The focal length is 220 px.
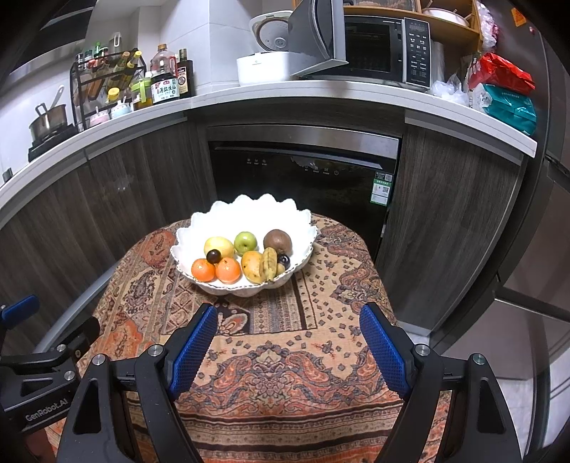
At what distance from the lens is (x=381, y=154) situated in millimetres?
445

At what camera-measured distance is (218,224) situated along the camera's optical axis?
495 mm

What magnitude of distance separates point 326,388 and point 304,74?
30.12 inches

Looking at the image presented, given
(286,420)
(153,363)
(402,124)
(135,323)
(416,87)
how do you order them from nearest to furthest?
(153,363)
(286,420)
(135,323)
(402,124)
(416,87)

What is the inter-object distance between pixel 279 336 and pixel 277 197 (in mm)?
459

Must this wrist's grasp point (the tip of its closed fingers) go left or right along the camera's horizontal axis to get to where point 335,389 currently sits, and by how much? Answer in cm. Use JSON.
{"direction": "right", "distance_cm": 6.2}

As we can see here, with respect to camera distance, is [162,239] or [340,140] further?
[162,239]

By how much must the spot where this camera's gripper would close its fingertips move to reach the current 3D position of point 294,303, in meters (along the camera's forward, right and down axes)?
(0.231, 0.009, 0.062)

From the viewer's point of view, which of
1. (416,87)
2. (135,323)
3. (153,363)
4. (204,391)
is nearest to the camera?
(153,363)

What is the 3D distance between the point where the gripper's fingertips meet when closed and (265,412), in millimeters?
197

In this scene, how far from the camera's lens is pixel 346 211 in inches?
23.02

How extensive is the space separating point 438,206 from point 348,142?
26.9cm

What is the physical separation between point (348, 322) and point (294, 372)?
11.6 centimetres

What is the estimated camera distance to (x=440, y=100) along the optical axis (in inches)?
11.12

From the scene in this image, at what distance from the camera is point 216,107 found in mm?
561

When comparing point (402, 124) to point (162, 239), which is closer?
point (402, 124)

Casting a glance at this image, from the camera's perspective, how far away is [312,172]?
0.563m

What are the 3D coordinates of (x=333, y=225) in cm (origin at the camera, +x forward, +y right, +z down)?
(53.0, 11.2, -4.7)

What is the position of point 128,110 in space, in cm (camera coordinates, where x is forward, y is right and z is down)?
(55.8, -61.7, -52.1)

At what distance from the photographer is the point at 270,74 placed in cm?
64.5

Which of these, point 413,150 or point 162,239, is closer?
point 413,150

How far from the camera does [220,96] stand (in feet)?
1.641

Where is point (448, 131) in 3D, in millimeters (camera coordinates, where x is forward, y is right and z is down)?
(328, 343, -242)

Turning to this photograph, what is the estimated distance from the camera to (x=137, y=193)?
1.733ft

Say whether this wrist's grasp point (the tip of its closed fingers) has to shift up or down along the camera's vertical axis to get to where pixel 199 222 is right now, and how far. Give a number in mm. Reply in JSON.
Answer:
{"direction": "up", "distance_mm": 87}

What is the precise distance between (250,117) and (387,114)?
0.366 m

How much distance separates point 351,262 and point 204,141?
0.620 m
